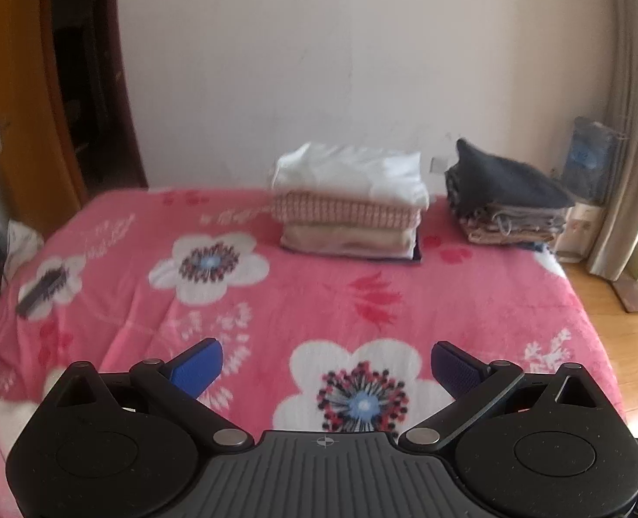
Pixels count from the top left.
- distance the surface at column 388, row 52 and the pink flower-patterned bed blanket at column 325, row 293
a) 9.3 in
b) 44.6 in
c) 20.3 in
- b)
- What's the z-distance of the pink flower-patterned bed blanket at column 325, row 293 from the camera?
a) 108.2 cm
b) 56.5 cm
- b)
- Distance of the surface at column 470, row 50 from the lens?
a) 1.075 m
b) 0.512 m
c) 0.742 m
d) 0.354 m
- a)
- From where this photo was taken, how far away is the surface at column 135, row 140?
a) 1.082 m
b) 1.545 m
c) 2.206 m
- b)
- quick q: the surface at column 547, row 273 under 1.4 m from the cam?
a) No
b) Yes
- b)
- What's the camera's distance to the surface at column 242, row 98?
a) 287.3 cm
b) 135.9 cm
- b)
